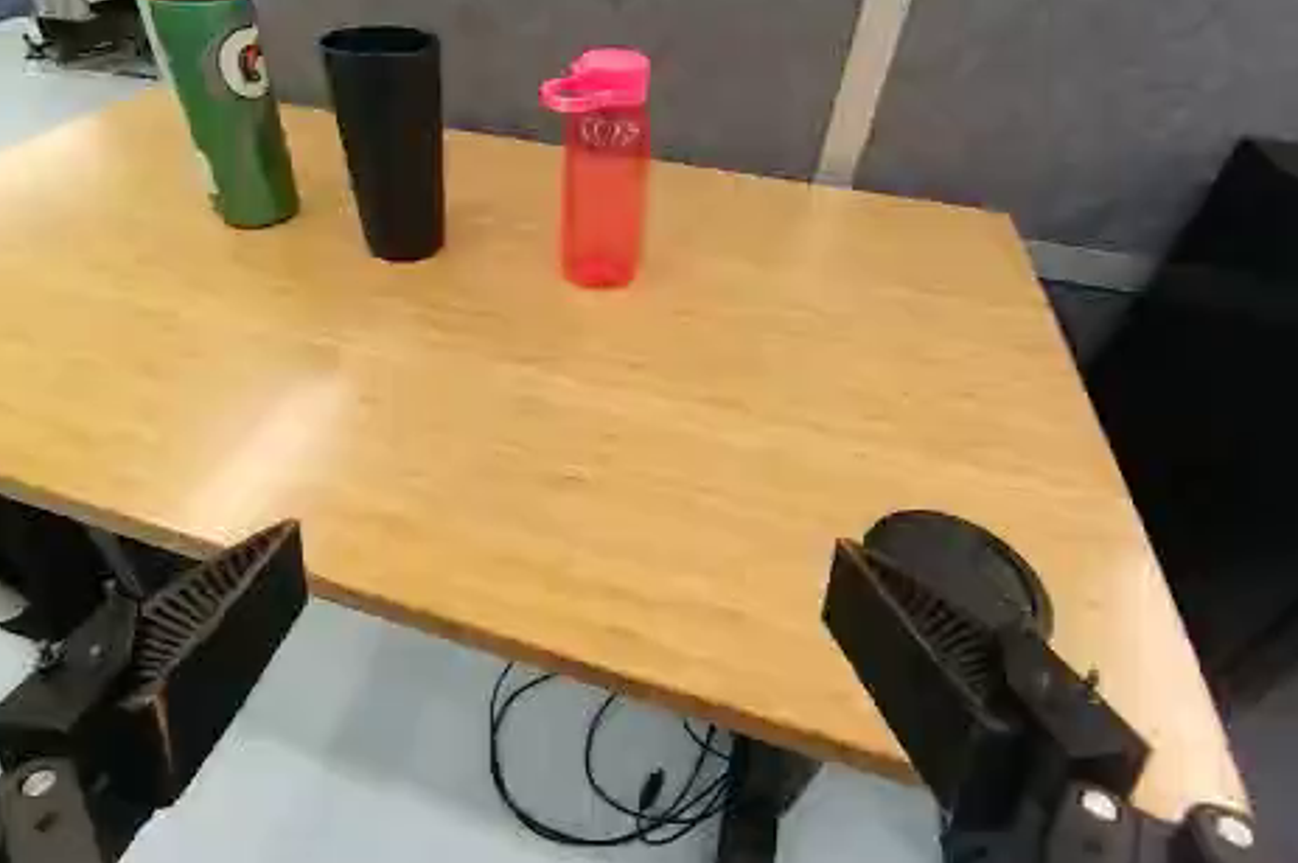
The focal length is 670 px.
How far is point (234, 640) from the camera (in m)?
0.145
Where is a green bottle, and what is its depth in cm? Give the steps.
Pixel: (222, 99)
Edges: (178, 96), (266, 67)
Apparent size = √((266 − 178)² + (96 − 67)²) = 93 px
Physical size ≈ 7.4 cm
Distance = focal length × physical size / apparent size = 670 × 7.4 / 93 = 53.3 cm
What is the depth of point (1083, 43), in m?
0.619
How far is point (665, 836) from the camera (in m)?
0.851
